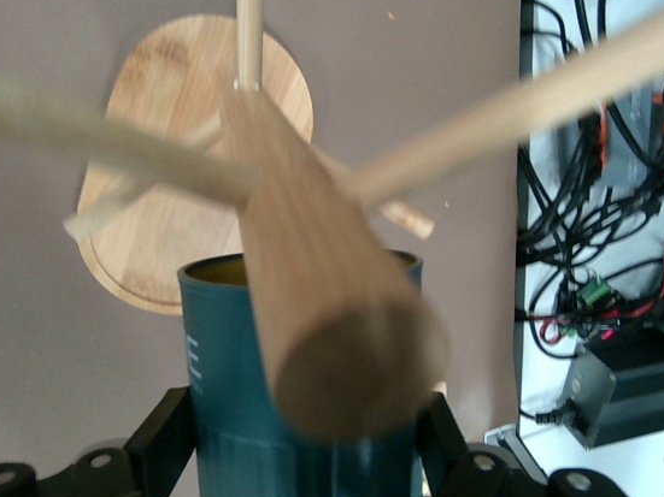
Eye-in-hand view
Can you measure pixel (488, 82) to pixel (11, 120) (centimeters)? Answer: 32.2 centimetres
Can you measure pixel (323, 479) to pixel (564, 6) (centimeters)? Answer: 37.9 centimetres
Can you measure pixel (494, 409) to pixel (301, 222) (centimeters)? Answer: 51.6 centimetres
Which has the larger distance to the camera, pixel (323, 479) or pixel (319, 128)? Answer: Pixel (319, 128)
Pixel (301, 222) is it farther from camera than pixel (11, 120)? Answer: No
